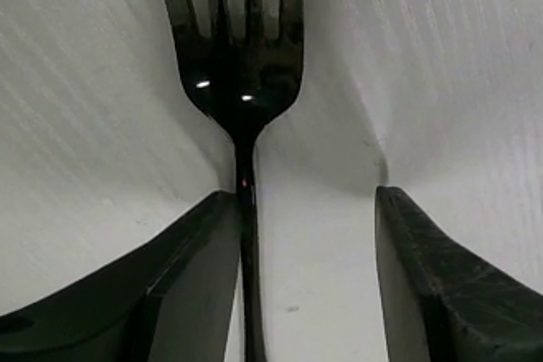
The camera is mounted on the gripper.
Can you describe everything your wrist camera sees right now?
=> A shiny dark fork lies on a pale, greyish-white surface with faint streaks and a few small marks. Your two dark gripper fingers reach in from the bottom corners, with the left one beside the fork's handle. The ends of the fork's tines are cut off by the top of the view.
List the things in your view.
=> Fork, two gripper fingers, pale surface
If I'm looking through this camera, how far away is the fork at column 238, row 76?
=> ~12.3 cm
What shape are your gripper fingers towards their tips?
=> They taper towards narrow tips.
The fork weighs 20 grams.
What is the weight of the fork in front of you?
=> The fork weighs 20 grams.
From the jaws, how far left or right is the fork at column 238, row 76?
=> 1.1 cm to the left
